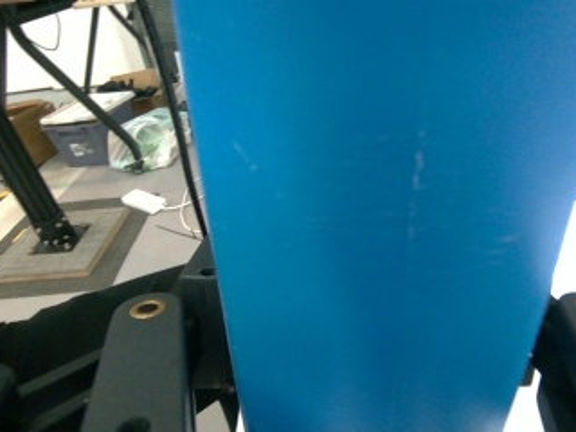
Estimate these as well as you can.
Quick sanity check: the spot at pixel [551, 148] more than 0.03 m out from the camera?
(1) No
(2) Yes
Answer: 2
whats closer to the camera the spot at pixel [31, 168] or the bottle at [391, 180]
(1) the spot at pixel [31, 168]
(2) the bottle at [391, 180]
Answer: 2
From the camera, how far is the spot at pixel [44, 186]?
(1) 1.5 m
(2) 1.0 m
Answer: 1
